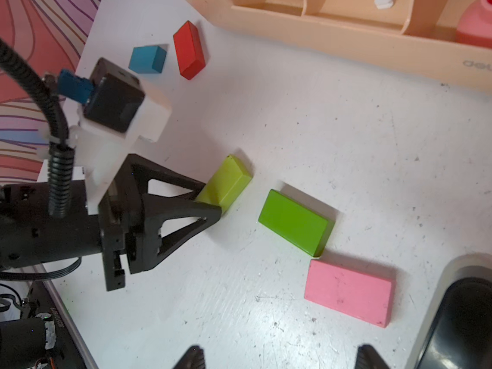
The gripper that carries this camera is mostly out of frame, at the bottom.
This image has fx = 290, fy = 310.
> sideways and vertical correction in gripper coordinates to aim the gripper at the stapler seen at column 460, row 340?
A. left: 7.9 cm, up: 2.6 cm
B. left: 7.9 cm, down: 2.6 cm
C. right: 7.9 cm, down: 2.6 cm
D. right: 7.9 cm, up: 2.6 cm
C. right: 7.9 cm, down: 2.6 cm
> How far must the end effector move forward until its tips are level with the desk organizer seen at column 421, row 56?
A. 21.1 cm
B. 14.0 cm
B. 14.0 cm
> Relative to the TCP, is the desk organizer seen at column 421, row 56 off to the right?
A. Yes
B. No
A. Yes
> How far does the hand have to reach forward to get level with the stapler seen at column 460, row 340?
2.9 cm.
